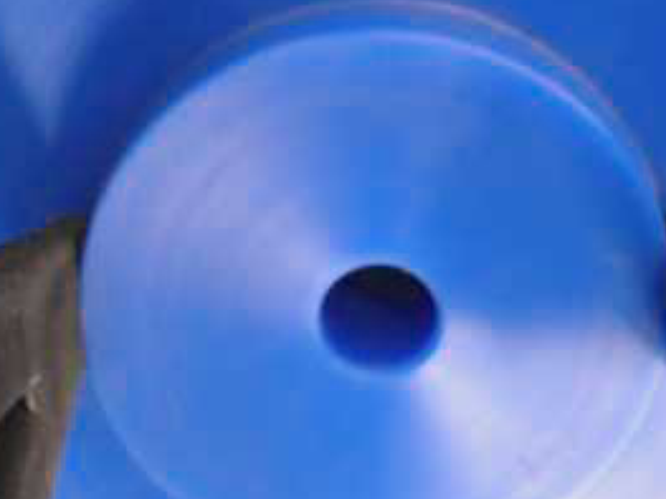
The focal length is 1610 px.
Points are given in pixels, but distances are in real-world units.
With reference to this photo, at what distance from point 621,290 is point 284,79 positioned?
0.04 metres

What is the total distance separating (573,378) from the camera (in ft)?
0.55

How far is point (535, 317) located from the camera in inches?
6.47

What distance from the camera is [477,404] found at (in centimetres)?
16.8

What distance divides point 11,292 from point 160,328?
2.5cm

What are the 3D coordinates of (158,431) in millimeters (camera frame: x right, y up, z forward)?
(-18, -19, 171)

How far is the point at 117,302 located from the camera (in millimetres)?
165

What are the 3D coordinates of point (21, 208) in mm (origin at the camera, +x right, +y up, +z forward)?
(-35, 5, 183)

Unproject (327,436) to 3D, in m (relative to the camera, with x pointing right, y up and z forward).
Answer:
(0.000, -0.020, 0.171)

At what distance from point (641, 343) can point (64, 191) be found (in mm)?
66

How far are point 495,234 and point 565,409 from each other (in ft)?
0.07

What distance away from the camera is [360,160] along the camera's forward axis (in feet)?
0.52

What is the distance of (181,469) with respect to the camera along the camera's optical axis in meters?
0.17

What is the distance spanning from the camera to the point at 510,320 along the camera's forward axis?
16.5 centimetres

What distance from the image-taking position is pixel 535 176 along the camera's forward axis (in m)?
0.16

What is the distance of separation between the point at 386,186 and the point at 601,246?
0.02 meters

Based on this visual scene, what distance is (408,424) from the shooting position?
0.556 feet
